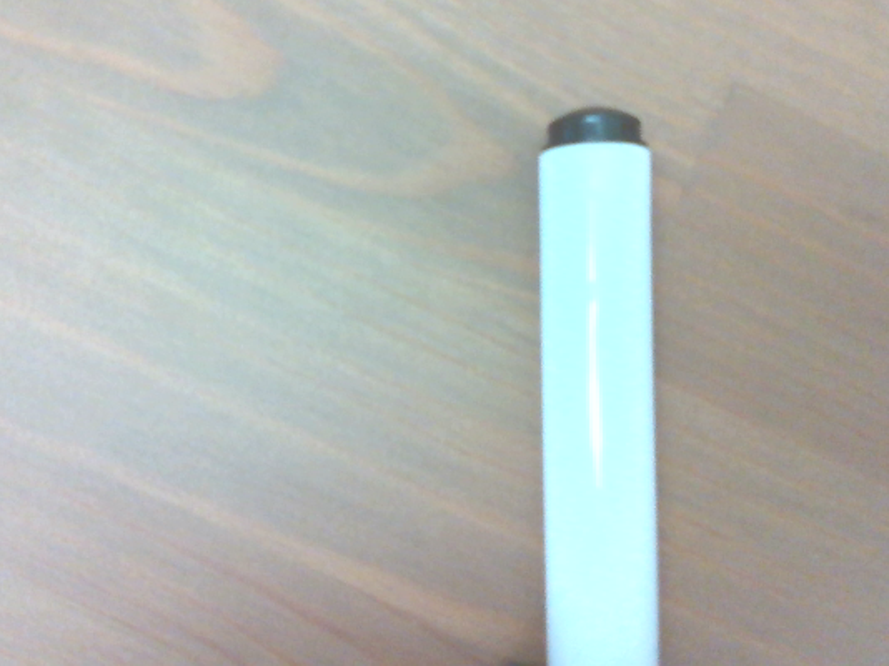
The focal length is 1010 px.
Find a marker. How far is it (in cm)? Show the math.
Location: (595, 165)
Edge pixels: (543, 388), (653, 386)
Span in pixels = √((653 - 543)² + (388 - 386)²) = 110 px
Physical span ≈ 1.5 cm
Depth = focal length · physical span / span in pixels = 1010 · 1.5 / 110 = 13.8 cm
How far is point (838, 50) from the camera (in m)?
0.157
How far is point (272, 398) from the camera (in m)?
0.149
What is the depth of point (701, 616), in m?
0.152
